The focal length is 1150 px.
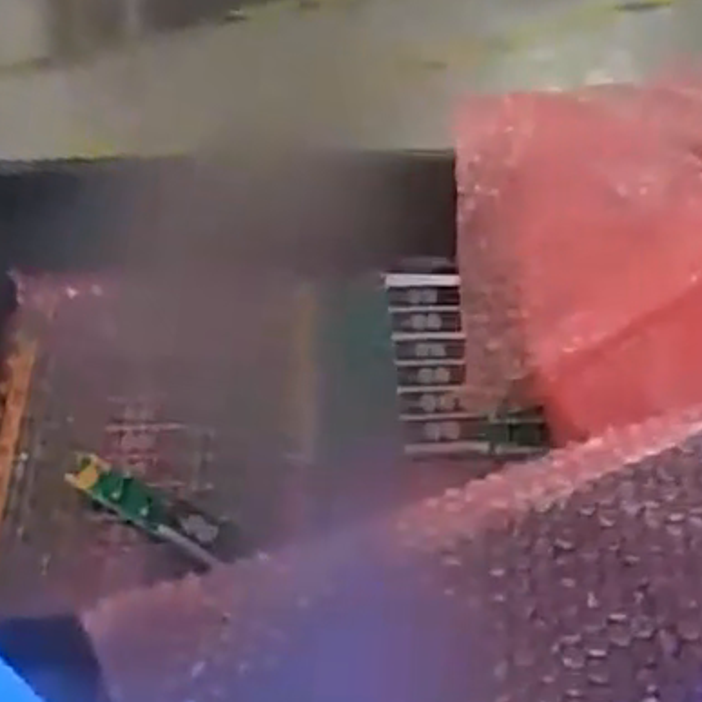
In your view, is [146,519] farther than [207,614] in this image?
Yes

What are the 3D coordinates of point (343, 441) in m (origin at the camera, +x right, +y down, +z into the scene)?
(-0.005, 0.064, 0.825)

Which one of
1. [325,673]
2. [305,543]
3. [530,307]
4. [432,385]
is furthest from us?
[432,385]

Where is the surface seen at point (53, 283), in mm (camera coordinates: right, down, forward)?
(-239, -54, 935)

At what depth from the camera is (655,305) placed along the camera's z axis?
73.6 centimetres

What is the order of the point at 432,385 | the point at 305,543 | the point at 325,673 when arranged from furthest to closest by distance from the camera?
1. the point at 432,385
2. the point at 305,543
3. the point at 325,673

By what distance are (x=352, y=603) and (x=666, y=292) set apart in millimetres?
342

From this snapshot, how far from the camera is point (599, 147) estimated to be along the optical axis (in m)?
0.884

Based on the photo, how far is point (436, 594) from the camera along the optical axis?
498 millimetres

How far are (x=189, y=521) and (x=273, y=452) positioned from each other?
91 mm

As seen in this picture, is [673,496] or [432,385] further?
[432,385]

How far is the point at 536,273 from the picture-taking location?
767 mm

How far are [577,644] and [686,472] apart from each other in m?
0.112

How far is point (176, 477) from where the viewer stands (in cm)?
80.6

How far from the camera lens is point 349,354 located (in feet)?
2.918

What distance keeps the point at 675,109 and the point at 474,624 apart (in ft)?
1.719

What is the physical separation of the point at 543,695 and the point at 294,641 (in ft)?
0.334

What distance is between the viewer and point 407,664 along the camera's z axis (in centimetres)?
47.2

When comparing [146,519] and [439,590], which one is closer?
[439,590]

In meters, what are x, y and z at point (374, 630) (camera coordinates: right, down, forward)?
(0.010, 0.115, 0.484)

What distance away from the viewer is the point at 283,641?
477 mm

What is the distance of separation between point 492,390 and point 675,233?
0.538 feet

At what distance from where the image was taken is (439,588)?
501 millimetres
